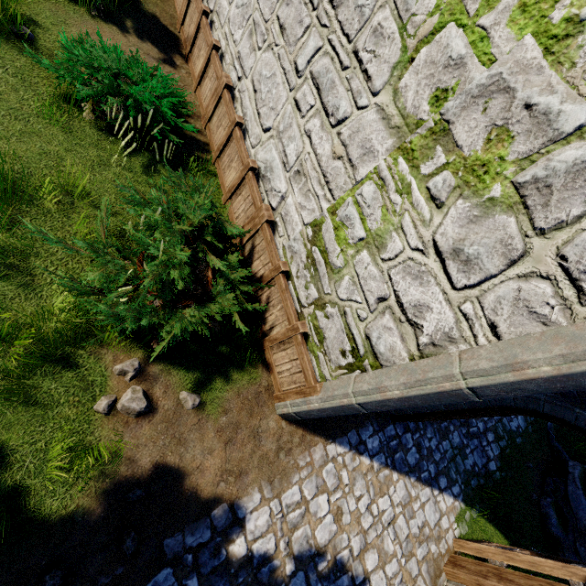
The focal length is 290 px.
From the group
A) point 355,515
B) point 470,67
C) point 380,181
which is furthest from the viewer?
point 355,515

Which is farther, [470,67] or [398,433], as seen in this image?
[398,433]

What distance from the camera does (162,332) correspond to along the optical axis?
3674 mm

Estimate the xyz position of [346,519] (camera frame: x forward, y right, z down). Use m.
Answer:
(4.91, 0.90, 3.80)

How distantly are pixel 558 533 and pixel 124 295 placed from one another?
12202 millimetres

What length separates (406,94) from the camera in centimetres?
319

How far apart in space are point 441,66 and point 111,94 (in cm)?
486

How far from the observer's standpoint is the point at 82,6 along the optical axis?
568 cm

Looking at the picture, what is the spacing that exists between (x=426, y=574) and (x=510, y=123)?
7338mm

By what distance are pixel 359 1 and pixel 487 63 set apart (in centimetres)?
201

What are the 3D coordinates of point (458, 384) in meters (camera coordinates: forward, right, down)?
(2.70, 1.52, 0.84)

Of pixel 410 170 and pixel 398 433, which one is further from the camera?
pixel 398 433

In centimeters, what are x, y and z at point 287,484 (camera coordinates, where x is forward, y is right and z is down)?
(454, -8, 297)

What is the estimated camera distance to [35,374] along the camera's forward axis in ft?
10.8

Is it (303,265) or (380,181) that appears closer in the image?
(380,181)

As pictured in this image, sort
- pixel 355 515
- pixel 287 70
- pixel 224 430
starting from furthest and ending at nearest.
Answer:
pixel 355 515 > pixel 287 70 > pixel 224 430

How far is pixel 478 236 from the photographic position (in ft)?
8.89

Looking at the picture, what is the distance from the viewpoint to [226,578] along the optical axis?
3.64 meters

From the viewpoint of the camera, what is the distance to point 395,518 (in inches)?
217

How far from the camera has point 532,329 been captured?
2.46 m

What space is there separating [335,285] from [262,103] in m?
3.58

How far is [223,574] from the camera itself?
11.9 ft

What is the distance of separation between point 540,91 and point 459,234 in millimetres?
1212
